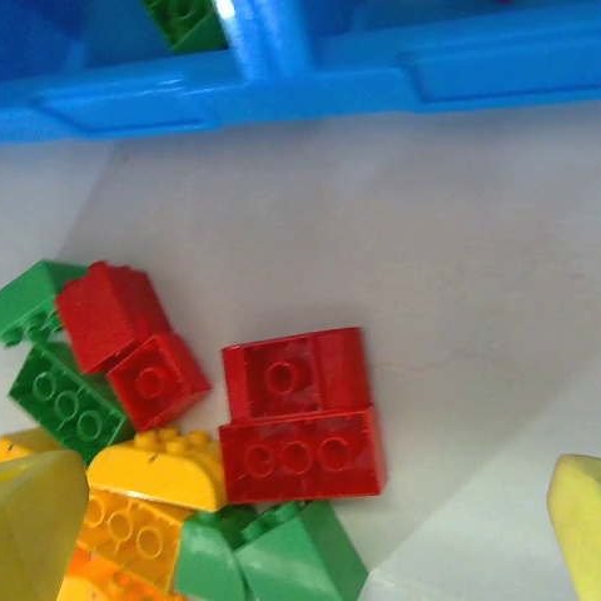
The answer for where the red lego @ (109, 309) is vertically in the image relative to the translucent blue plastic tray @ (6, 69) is down.
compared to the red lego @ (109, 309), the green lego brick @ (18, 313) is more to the left in this shot.
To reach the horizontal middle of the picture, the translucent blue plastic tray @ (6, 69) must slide right.
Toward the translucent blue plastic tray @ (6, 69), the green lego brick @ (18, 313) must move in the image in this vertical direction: up.
